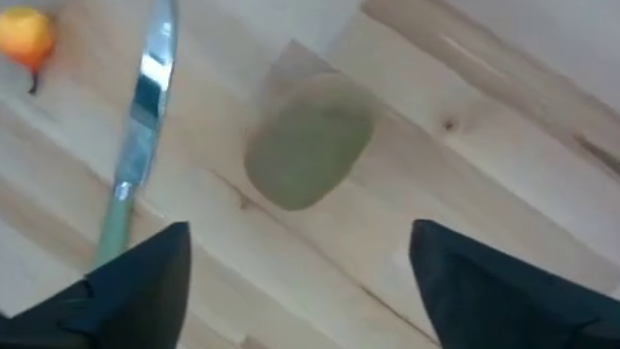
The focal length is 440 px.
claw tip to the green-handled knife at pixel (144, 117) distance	17.8 cm
